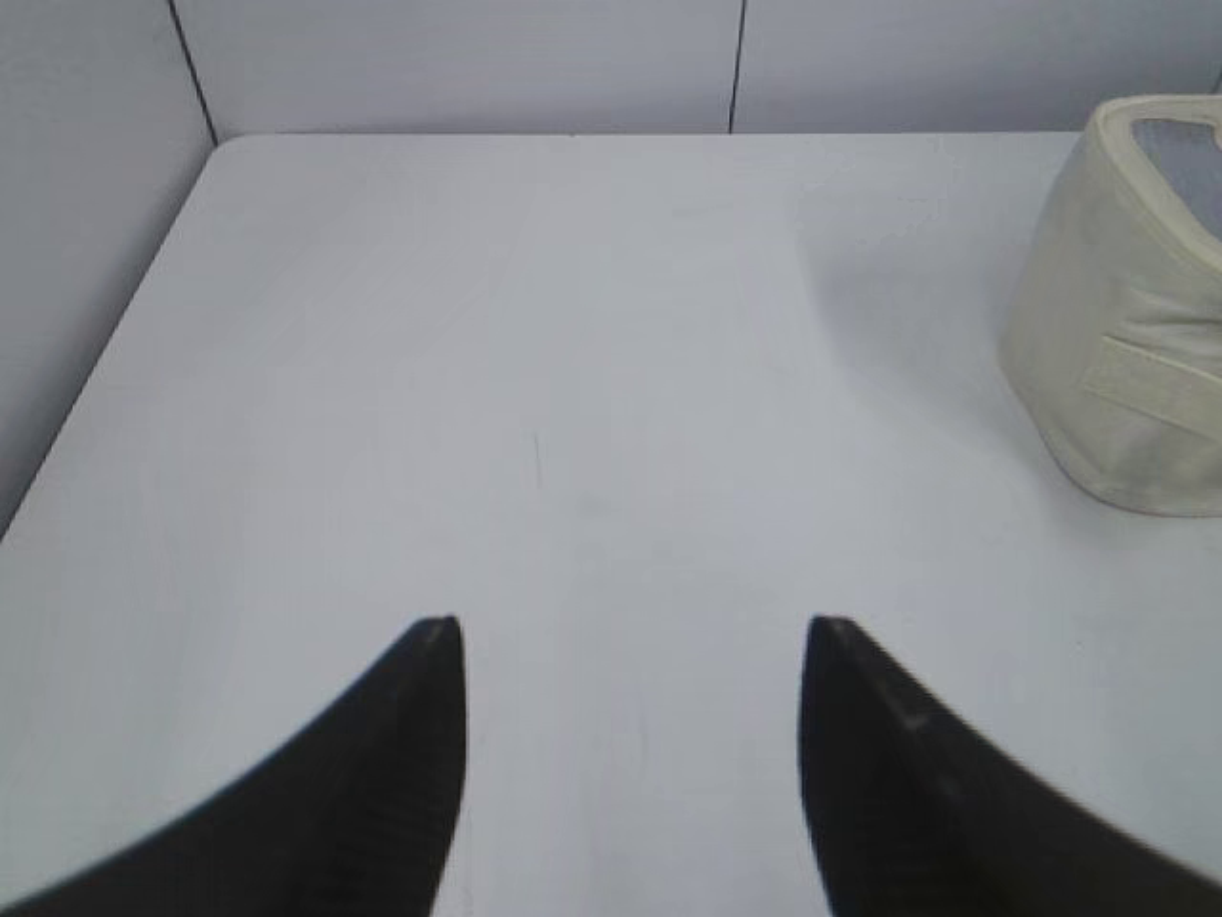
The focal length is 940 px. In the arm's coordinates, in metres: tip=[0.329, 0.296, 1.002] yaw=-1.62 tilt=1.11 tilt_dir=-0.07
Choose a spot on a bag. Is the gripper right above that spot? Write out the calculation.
Bag: pixel (1125, 325)
Going straight down, the gripper lands: below the picture
Offset right in the picture ≈ 0.216 m
Offset up in the picture ≈ 0.245 m
Picture right, in the arm's axes = (cos(yaw), sin(yaw)) = (cos(-1.62), sin(-1.62)) = (-0.049, -0.999)
Picture up, in the arm's axes = (-sin(yaw), cos(yaw)) = (0.999, -0.049)
Move = offset right · picture right + offset up · picture up = 0.216 · (-0.049, -0.999) + 0.245 · (0.999, -0.049) = (0.234, -0.228) m
Goal = tip + move = (0.329, 0.296) + (0.234, -0.228) = (0.563, 0.068) m
Length of the move = √(0.234² + (-0.228)²) = 0.327 m
Lined up (within 0.02 m)? 0.327 ≥ 0.02, so no
